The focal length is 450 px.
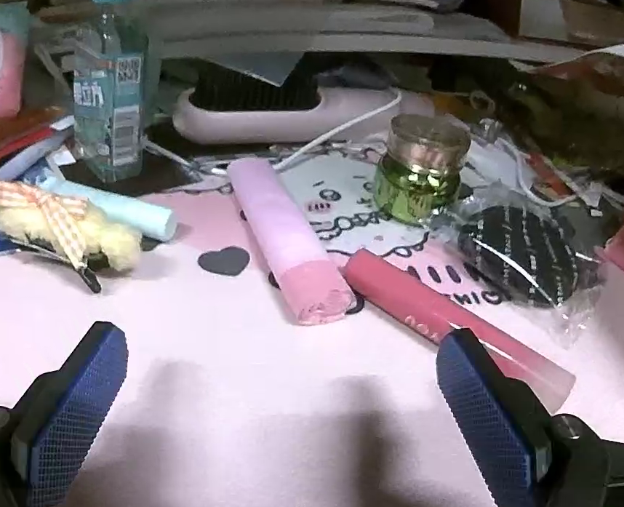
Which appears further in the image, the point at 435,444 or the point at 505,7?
the point at 505,7

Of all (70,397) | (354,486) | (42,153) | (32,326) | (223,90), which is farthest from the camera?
(223,90)

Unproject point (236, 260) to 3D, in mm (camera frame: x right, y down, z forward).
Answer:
(-32, 3, 190)

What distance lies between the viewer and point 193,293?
0.17 meters

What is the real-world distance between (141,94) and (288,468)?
18.0cm

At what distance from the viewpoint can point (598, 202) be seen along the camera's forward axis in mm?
297

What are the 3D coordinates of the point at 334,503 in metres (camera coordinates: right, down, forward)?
(0.007, 0.071, 0.112)

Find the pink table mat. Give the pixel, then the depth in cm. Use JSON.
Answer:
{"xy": [205, 406], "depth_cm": 13.1}

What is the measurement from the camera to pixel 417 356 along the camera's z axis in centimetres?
16.2

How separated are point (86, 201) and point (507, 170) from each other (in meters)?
0.28

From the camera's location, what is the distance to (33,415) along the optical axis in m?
0.07

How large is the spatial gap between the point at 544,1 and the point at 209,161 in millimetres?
320

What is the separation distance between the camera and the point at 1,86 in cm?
20.9

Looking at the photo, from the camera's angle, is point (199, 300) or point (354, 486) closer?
point (354, 486)

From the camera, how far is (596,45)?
1.115ft

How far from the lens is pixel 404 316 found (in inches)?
6.61

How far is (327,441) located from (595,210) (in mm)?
270

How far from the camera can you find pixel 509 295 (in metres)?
0.20
